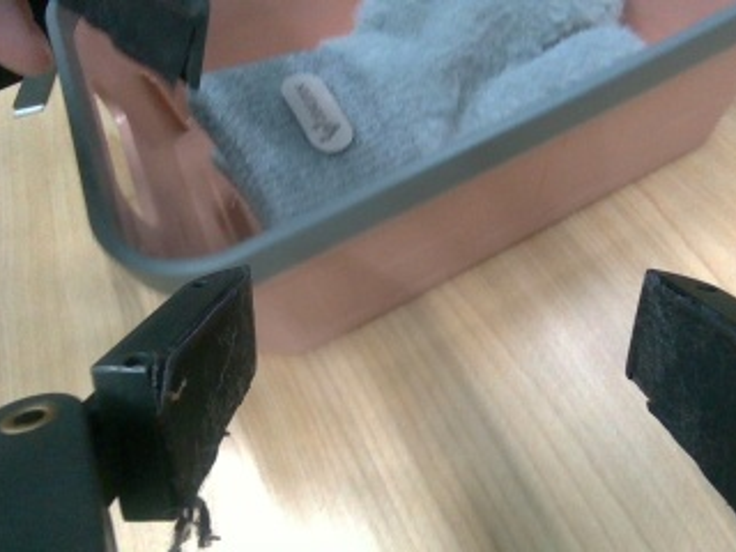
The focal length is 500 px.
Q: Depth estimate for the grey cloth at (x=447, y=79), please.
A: 207 millimeters
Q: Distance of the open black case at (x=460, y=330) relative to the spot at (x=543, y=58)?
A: I don't see any open black case in this image.
